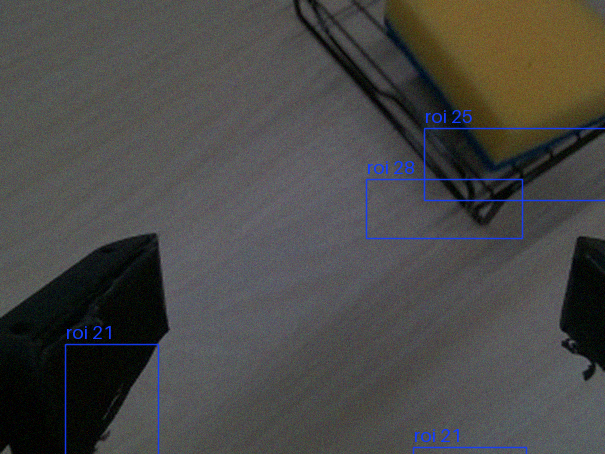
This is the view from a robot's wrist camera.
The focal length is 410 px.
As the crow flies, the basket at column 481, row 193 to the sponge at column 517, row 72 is 0.072 metres.
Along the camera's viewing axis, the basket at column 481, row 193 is 0.224 metres out.
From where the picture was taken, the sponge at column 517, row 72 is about 0.171 metres away.
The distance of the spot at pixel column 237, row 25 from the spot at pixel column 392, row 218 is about 0.187 metres.
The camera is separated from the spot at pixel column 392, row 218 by 0.227 metres.
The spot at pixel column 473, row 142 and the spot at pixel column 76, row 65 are 0.284 metres apart.
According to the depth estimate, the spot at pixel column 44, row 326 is 0.062 metres from the camera.
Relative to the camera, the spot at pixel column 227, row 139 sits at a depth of 0.263 metres.
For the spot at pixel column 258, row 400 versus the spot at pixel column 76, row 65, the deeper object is the spot at pixel column 76, row 65.
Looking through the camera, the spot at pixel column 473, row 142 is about 0.186 metres away.
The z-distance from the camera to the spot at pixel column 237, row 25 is 0.300 metres.
